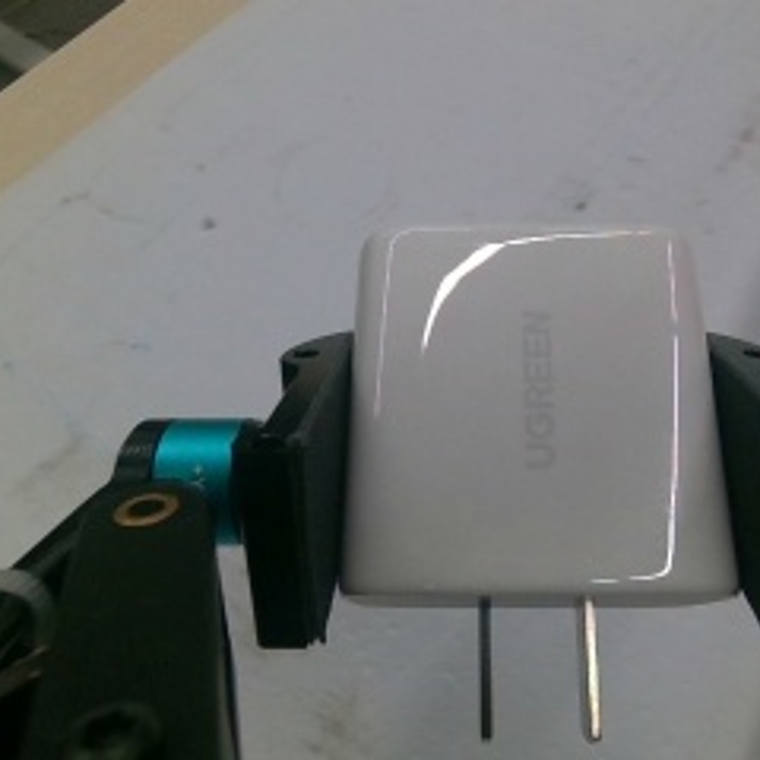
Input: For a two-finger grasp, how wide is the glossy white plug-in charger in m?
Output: 0.049 m
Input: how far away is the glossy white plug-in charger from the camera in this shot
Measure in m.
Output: 0.089 m
